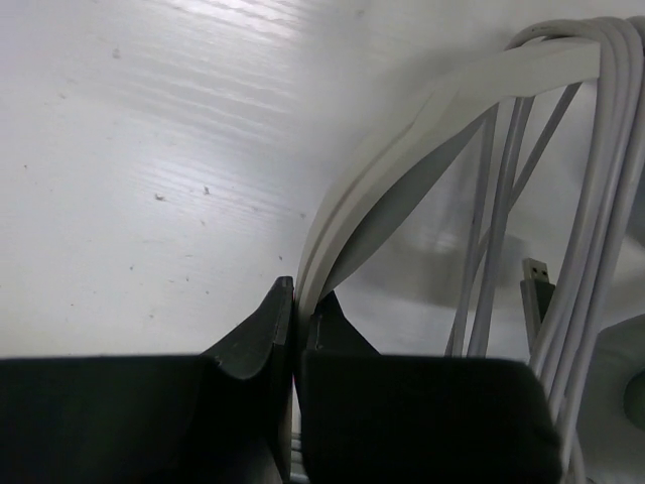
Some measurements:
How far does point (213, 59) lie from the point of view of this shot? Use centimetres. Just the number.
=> 17.4
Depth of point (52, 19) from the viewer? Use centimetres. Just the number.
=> 16.7
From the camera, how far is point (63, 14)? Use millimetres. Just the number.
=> 166
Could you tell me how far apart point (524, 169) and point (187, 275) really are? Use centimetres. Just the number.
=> 18.9
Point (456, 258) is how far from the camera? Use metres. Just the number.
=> 0.219
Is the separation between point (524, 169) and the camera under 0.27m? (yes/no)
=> yes
